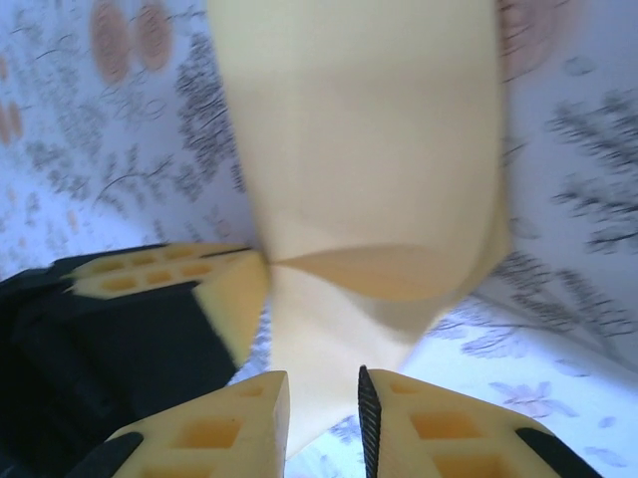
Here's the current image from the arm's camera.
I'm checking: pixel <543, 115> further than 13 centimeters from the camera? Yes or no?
no
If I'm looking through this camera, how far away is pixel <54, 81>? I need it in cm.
24.5
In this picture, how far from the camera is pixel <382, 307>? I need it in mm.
127
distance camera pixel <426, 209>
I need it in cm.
11.0
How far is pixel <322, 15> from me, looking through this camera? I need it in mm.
116
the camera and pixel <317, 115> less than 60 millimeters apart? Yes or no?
no
